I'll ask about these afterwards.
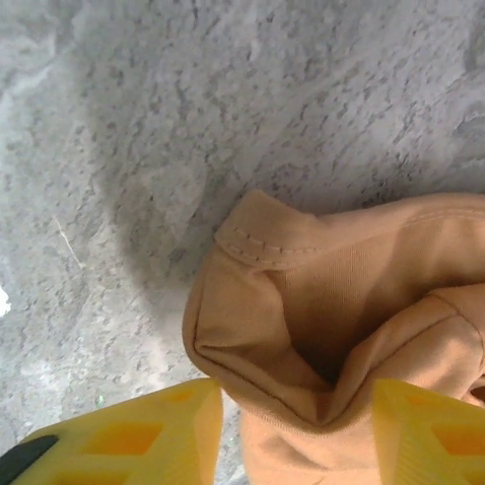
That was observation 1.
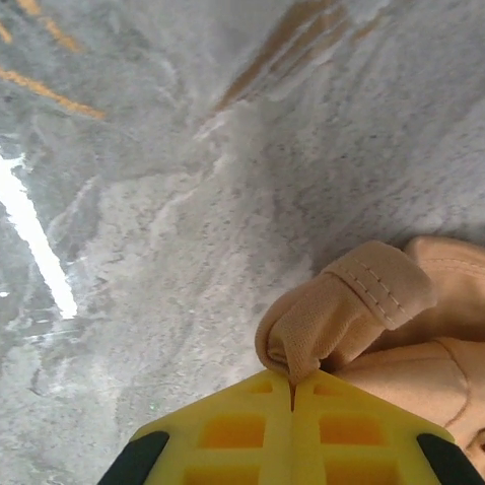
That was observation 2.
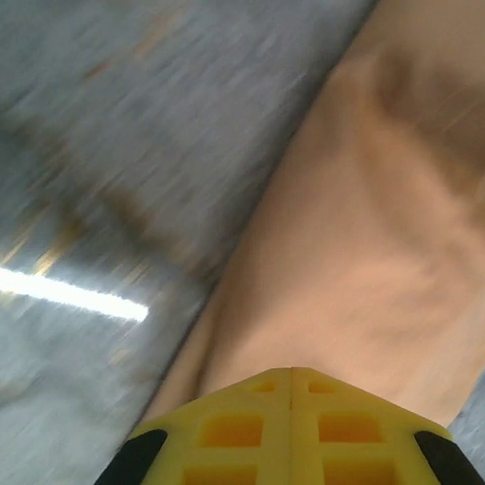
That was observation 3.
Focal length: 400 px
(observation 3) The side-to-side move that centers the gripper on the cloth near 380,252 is 1 inch right.
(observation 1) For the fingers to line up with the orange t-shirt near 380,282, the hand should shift 1 inch right.
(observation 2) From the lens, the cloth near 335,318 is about 4 inches away.
